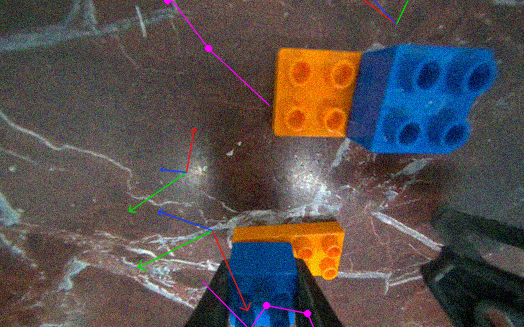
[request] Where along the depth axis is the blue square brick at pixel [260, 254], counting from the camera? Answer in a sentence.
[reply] Looking through the camera, the blue square brick at pixel [260, 254] is about 3.6 inches away.
